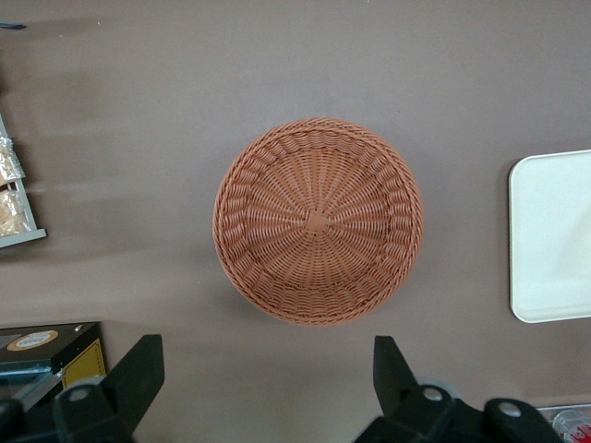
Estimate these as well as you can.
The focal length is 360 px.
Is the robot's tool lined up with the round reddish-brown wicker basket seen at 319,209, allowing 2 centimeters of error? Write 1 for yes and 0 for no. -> 0
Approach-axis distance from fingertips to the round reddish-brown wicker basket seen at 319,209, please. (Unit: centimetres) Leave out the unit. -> 38.0
